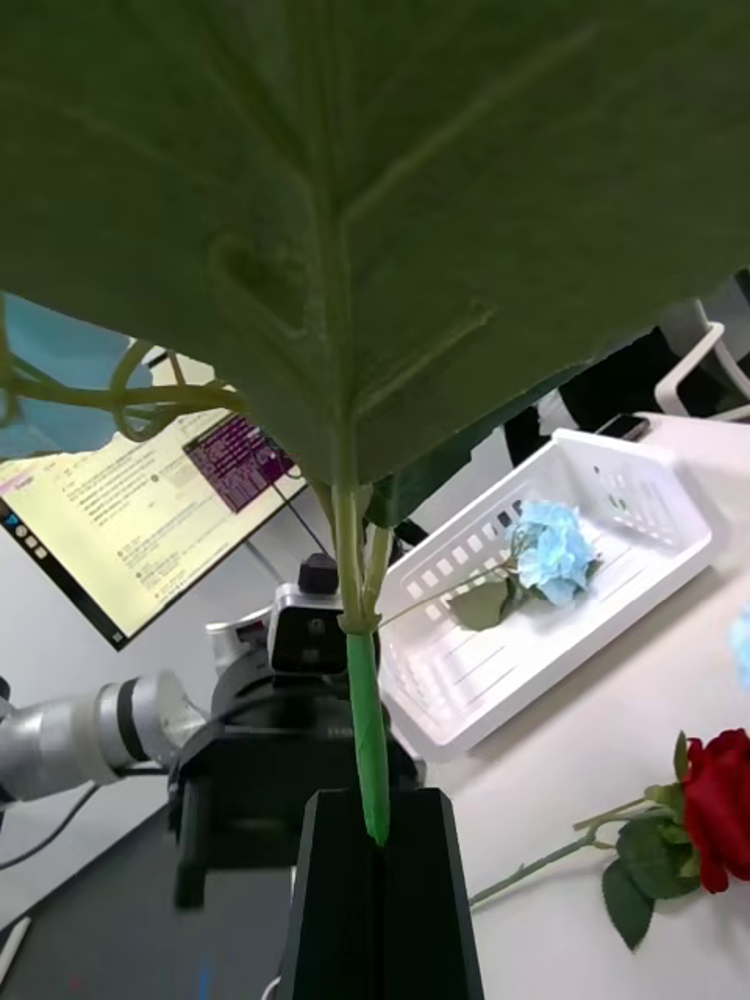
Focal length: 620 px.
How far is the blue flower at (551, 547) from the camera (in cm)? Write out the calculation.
True size ≈ 11.9 cm
Edge pixels: (540, 503), (567, 604)
Apparent size = √((567 - 540)² + (604 - 503)²) = 105 px
Depth = focal length · true size / apparent size = 620 · 11.9 / 105 = 70.3 cm
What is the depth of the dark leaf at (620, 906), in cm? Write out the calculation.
True size ≈ 2.4 cm
Edge pixels: (610, 914), (641, 894)
Apparent size = √((641 - 610)² + (914 - 894)²) = 37 px
Depth = focal length · true size / apparent size = 620 · 2.4 / 37 = 40.2 cm
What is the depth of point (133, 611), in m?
1.841
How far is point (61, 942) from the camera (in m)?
2.284
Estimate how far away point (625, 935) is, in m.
0.380
